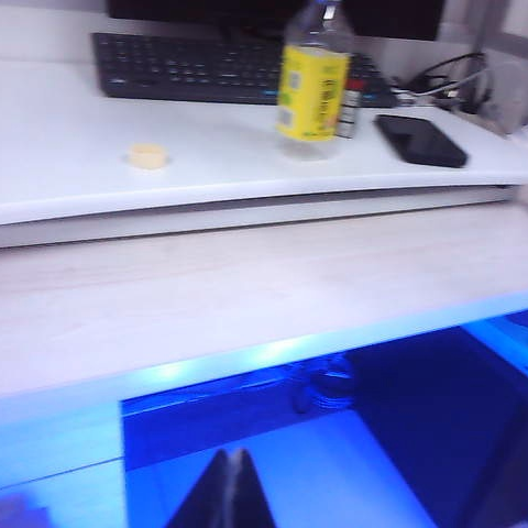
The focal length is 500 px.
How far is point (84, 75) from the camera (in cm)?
71.0
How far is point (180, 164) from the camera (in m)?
0.491
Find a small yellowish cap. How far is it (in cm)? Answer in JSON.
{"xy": [144, 154], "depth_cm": 46.9}
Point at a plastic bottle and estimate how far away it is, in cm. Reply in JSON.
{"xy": [317, 50], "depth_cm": 48.6}
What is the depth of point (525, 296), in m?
0.496
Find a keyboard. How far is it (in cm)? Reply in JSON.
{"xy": [139, 66], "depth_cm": 67.7}
